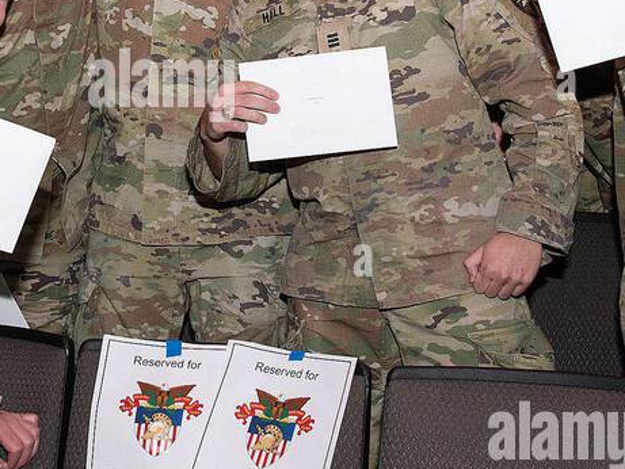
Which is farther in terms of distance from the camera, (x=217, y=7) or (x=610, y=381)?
(x=217, y=7)

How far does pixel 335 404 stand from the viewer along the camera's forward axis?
6.82 ft

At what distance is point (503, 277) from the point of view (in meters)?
2.36

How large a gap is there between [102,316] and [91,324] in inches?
2.0

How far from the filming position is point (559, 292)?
3036mm

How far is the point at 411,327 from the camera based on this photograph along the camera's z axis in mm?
2423

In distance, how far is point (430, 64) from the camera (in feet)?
7.90

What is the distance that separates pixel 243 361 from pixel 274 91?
1.71 ft

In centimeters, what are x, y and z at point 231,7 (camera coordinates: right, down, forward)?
(-18, -51, 276)

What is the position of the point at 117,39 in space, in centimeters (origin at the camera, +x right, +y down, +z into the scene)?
(-45, -45, 285)

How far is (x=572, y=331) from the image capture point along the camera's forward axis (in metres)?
3.05

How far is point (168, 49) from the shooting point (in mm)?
2797

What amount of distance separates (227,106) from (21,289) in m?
1.05

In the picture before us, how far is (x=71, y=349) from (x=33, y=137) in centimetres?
64

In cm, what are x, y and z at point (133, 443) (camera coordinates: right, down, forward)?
(-31, 36, 217)

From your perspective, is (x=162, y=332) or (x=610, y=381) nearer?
(x=610, y=381)

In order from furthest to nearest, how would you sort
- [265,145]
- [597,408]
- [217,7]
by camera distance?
[217,7], [265,145], [597,408]

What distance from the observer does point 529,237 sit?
7.73 ft

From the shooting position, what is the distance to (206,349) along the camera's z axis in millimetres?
2160

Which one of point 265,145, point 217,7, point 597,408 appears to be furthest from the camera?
point 217,7

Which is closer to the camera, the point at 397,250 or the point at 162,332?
the point at 397,250

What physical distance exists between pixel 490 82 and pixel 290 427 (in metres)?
0.78

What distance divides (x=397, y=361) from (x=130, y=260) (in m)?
0.71
